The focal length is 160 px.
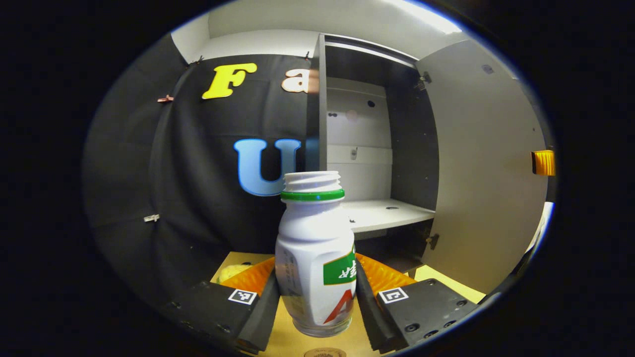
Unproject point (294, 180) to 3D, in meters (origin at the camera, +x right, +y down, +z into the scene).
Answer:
(-0.012, 0.000, 0.090)

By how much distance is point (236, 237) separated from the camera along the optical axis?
70.0 cm

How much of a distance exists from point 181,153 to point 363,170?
0.879 m

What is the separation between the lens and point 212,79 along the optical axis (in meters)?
0.574

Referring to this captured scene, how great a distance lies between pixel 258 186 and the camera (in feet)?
2.345

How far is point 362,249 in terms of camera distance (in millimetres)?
547

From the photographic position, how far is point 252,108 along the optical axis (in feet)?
2.223

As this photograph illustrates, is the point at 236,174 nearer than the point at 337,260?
No

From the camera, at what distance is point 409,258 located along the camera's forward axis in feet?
1.410

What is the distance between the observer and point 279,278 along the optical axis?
0.301 ft

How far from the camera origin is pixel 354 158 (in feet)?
2.018

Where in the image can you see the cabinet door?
(488,164)

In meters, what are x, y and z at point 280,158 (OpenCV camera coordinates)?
(-0.171, -0.121, 0.732)

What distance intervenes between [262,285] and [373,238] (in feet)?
2.165

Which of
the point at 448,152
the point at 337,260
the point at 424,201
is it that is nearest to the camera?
the point at 337,260

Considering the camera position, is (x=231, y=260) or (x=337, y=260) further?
(x=231, y=260)

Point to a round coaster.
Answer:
(324, 352)

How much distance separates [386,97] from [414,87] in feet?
0.723

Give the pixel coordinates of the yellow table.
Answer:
[442, 280]

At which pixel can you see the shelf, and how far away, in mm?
[382, 214], 427 mm

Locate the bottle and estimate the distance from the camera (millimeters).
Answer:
[316,253], 76 millimeters

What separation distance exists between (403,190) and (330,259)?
0.595m
